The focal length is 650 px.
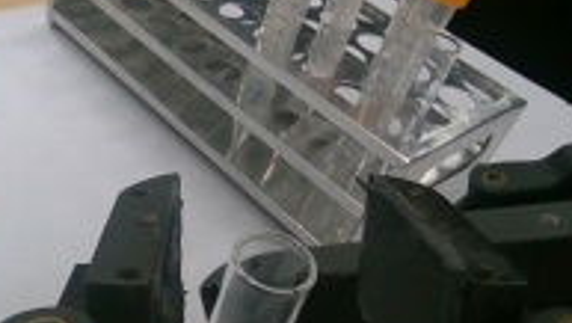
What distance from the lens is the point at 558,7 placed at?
1.01 meters

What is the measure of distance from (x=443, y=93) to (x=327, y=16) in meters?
0.07

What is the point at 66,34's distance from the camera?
0.39 meters

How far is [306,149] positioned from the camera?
28.4 centimetres

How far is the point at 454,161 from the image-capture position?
306 mm

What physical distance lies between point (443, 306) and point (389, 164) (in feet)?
0.57

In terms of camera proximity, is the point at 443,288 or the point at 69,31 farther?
the point at 69,31

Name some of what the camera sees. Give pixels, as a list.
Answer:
- clear uncapped tube [265, 291]

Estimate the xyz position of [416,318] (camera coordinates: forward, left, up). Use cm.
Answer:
(8.4, -1.7, -2.0)

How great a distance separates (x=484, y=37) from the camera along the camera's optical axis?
111.3 centimetres

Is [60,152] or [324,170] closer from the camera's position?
[324,170]

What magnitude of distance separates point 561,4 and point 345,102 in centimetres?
85.4

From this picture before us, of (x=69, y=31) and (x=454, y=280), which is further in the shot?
(x=69, y=31)

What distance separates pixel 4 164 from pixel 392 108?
17.3cm

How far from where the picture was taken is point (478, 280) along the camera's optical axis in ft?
0.24

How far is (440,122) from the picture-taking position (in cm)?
27.4

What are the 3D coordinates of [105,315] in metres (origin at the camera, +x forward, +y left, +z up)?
(0.073, 0.021, -0.018)

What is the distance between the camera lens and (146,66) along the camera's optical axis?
1.126 ft
